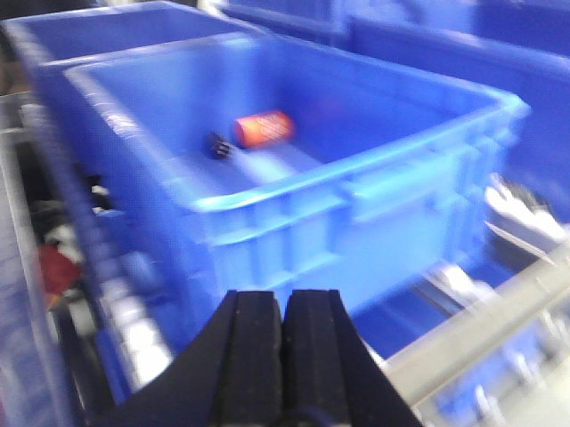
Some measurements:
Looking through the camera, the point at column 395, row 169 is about 323 millimetres away.
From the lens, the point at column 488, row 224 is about 457 millimetres away.
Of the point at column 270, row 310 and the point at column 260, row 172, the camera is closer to the point at column 270, row 310.
